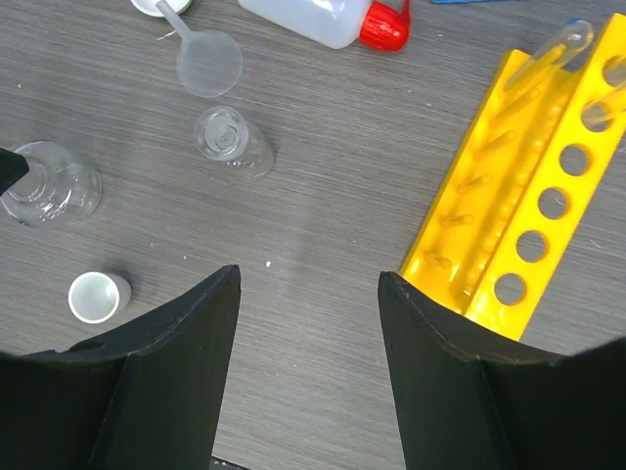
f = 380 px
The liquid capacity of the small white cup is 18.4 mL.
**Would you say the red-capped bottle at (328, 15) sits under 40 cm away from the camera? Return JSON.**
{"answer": true}

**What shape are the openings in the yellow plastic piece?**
Round, like circles

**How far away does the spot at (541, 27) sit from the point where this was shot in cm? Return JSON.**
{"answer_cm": 33.9}

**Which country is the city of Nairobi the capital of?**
Kenya

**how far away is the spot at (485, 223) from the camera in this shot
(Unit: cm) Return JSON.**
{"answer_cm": 32.6}

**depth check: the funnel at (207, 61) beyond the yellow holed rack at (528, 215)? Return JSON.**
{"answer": true}

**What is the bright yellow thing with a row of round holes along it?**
It is a test tube rack.

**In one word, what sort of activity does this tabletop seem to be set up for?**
Chemistry

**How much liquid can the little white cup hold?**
The little white cup can hold 18.4 mL.

